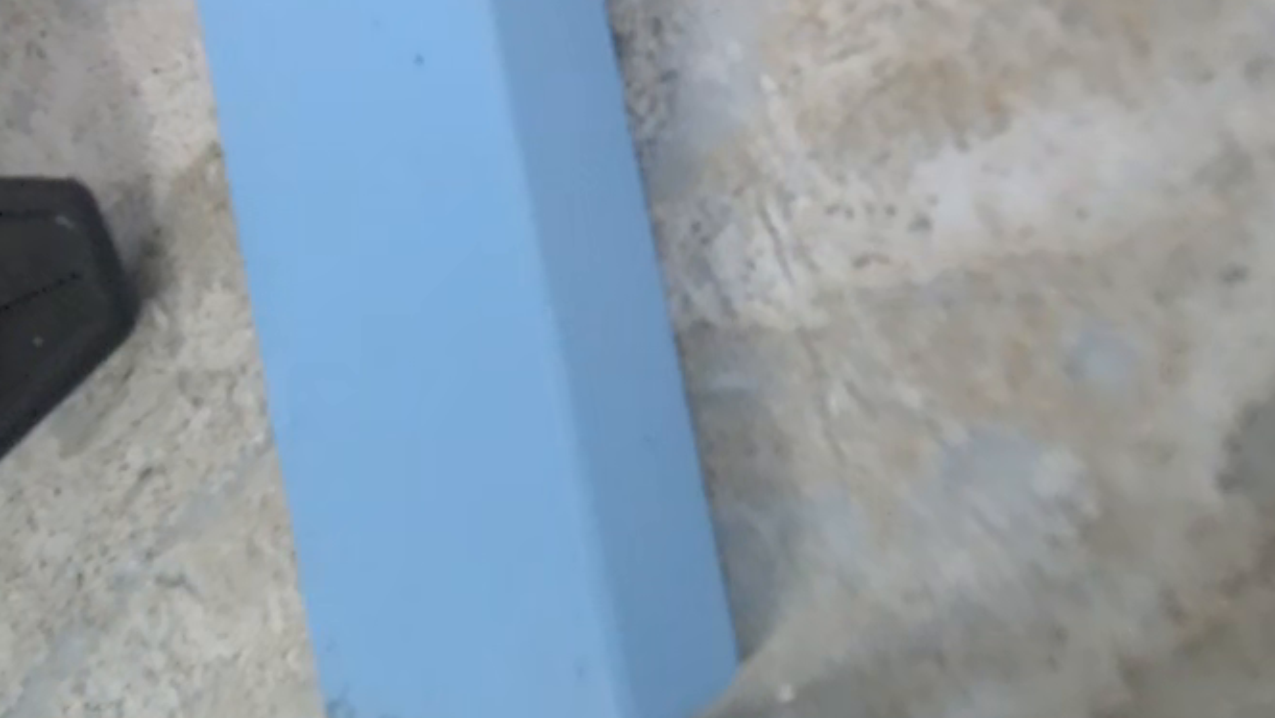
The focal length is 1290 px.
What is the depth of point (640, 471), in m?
0.087
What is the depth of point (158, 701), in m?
0.130
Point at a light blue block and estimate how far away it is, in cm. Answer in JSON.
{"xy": [479, 406], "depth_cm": 8.7}
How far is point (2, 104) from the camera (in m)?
0.140
